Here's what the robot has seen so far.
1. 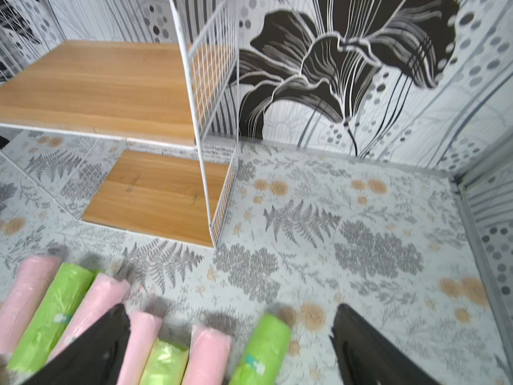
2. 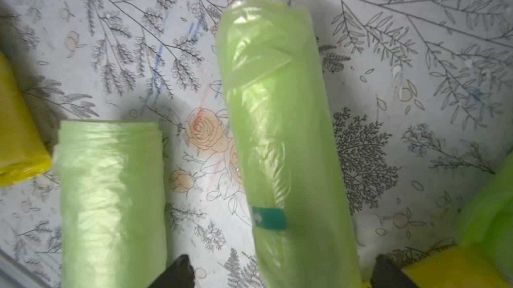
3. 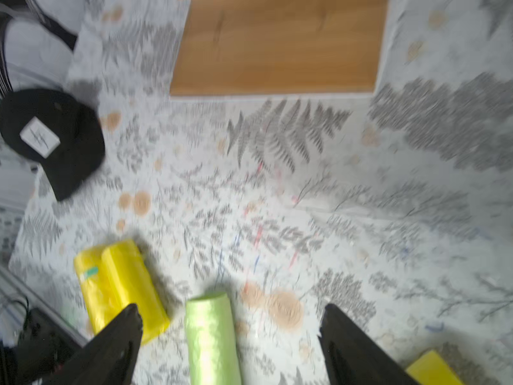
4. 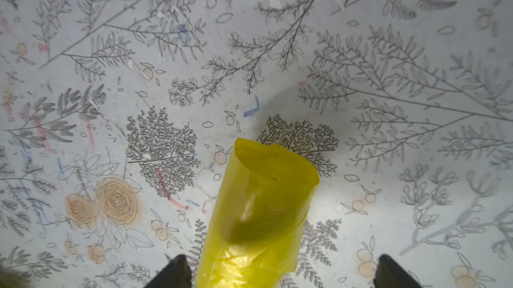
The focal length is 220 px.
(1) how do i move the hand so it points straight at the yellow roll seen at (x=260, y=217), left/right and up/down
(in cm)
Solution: Left by 1.1 centimeters, up by 1.3 centimeters.
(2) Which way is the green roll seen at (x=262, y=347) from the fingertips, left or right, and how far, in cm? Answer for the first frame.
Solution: Right by 4.1 centimeters.
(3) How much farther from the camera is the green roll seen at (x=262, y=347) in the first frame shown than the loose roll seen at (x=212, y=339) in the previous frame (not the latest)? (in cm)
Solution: 6.4 centimeters.
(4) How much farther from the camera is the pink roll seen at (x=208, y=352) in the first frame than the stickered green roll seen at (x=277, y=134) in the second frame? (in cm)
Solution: 19.5 centimeters.
